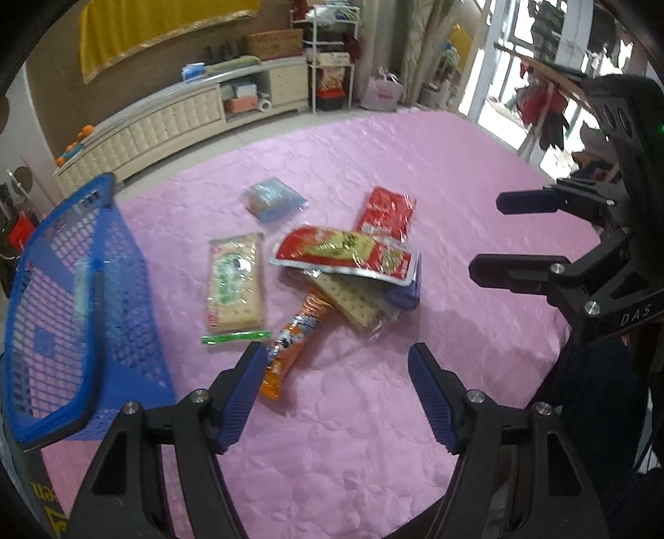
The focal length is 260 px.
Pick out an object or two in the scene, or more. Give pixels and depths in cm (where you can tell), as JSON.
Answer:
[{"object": "red pouch", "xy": [386, 211], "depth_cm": 30.7}, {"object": "orange tube pack", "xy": [291, 344], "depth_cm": 19.6}, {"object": "plain cracker pack", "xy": [353, 302], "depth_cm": 22.6}, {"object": "blue basket", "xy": [75, 298]}, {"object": "green cracker pack", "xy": [237, 282], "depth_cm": 23.7}, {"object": "clear blue pack", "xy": [274, 199]}]

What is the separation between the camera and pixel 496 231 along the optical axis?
316 millimetres

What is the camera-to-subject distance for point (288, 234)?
260 millimetres

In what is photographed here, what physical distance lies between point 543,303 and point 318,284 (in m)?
0.291

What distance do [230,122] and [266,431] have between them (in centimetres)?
161.6

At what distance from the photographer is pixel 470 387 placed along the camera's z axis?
7.86 inches

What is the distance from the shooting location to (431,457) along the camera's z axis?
0.545 ft

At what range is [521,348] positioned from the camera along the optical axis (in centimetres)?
22.0

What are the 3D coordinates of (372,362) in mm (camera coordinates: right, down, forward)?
(32, 74, 214)

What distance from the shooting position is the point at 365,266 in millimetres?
213

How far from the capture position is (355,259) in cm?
22.0

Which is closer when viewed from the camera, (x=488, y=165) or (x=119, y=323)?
(x=119, y=323)

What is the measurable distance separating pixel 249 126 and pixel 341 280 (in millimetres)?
1574

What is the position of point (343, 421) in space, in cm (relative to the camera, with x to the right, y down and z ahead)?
(0.6, 11.8, 18.5)

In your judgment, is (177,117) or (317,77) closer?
(177,117)

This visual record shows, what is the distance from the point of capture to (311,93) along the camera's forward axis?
1.374 meters

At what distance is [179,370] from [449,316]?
273 millimetres

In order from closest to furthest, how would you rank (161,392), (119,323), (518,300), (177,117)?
(119,323)
(161,392)
(518,300)
(177,117)
